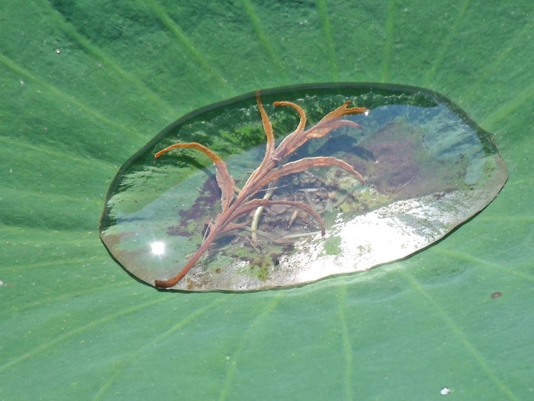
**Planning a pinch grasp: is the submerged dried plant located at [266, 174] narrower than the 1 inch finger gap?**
no

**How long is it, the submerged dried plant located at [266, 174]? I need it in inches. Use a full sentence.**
The physical length of the submerged dried plant located at [266, 174] comes to roughly 3.7 inches.

